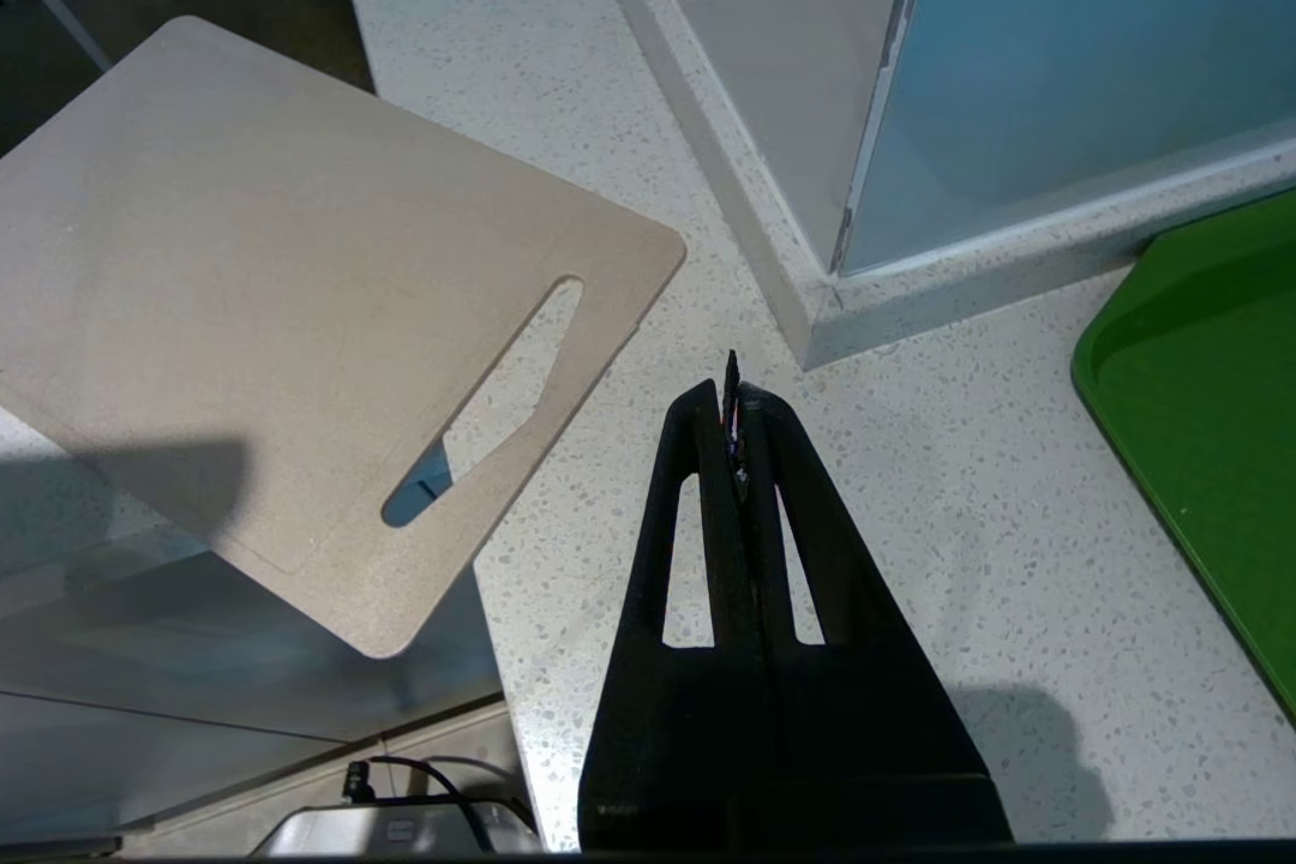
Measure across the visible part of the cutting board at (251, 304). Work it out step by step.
Actual span ≈ 24.5 cm
Edge pixels: (126, 489), (388, 105)
Span in pixels = sqrt((388 - 126)^2 + (489 - 105)^2) = 465 px
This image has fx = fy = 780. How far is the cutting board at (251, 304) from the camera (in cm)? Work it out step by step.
Depth = focal length * actual span / span in pixels = 780 * 24.5 / 465 = 41.1 cm
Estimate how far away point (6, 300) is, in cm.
39.2
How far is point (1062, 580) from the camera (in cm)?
31.6
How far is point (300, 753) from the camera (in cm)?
100.9
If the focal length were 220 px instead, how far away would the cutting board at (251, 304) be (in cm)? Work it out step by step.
Depth = focal length * actual span / span in pixels = 220 * 24.5 / 465 = 11.6 cm
